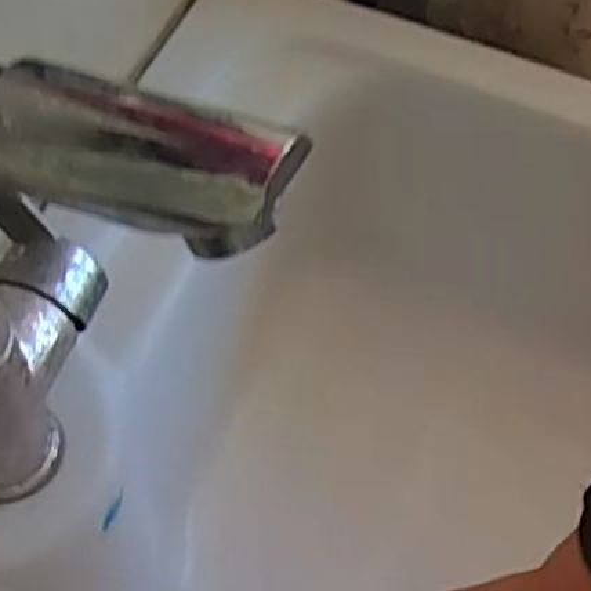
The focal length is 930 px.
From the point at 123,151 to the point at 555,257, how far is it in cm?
41.6

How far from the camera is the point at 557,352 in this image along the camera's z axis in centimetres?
58.6

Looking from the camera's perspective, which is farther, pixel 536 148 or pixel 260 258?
pixel 260 258

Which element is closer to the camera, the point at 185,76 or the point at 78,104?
the point at 78,104

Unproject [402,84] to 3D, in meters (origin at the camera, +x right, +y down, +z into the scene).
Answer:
(0.060, -0.118, 0.536)

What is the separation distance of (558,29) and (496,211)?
0.109 metres

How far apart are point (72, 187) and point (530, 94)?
0.381 meters

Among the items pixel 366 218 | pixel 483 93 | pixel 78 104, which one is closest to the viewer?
pixel 78 104

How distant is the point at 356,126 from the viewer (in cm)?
54.9

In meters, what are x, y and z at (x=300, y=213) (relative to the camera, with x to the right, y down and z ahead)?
(0.003, -0.051, 0.582)

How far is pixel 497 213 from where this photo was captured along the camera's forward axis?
561 mm

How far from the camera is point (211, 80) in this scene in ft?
1.817

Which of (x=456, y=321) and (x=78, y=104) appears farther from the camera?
(x=456, y=321)

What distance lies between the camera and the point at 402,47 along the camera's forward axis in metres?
0.541

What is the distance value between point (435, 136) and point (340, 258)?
99mm

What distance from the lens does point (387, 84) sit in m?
0.538

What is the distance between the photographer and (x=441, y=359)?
1.973 ft

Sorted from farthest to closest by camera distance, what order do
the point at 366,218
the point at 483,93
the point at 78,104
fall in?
the point at 366,218 > the point at 483,93 > the point at 78,104

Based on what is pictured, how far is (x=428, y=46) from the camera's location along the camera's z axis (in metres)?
0.539

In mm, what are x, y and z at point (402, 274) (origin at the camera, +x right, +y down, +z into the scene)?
(67, -13, 592)

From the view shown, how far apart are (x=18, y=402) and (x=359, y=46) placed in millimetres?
303

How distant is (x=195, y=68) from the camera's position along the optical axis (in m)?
0.554

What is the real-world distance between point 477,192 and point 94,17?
23.6 centimetres
